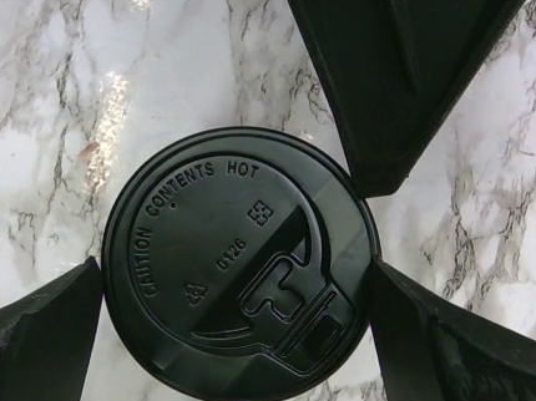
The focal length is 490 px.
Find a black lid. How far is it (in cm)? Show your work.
Pixel: (239, 247)
Edges: (104, 244), (364, 285)
Size in pixels = sqrt((364 - 104)^2 + (285 - 244)^2) = 263 px
Physical size ≈ 8.0 cm
Depth = focal length * physical size / size in pixels = 490 * 8.0 / 263 = 14.9 cm
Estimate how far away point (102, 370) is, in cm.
25.7
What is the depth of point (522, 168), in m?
0.280
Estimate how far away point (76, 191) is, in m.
0.263
